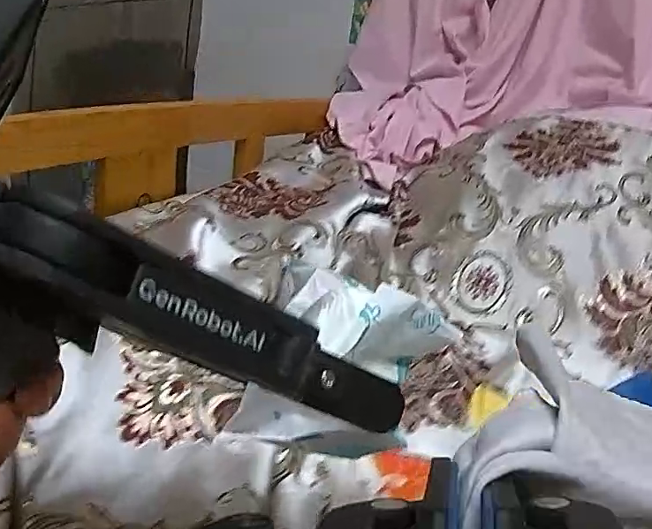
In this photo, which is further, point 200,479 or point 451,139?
point 451,139

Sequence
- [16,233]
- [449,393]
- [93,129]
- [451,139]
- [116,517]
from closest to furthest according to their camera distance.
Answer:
1. [16,233]
2. [116,517]
3. [449,393]
4. [93,129]
5. [451,139]

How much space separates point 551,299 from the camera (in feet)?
2.253

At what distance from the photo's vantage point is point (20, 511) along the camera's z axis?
0.312 m

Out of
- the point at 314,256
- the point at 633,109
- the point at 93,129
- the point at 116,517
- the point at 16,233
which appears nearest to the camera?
the point at 16,233

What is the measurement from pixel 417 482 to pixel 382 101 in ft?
2.660

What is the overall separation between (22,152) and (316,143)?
0.464m

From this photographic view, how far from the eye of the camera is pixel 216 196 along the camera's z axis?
0.668 meters

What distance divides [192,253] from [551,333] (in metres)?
0.393

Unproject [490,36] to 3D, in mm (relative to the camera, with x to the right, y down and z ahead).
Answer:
(300, -444, 1187)

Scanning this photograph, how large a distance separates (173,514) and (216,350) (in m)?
0.223

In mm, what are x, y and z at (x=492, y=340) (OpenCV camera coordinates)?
(163, 75, 630)

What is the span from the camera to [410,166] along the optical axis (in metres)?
0.946

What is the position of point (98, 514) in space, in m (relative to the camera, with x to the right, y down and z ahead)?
(-0.129, 0.130, 0.323)

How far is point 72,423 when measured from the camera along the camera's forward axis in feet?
1.224

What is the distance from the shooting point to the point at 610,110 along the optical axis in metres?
0.919

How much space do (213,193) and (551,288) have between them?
0.378 m

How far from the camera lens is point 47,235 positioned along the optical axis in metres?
0.139

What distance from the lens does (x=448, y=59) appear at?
4.104 ft

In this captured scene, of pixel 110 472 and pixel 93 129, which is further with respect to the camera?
pixel 93 129

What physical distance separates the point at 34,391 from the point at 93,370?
9.58 inches

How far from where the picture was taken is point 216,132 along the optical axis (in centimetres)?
86.5

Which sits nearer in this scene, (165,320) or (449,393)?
(165,320)
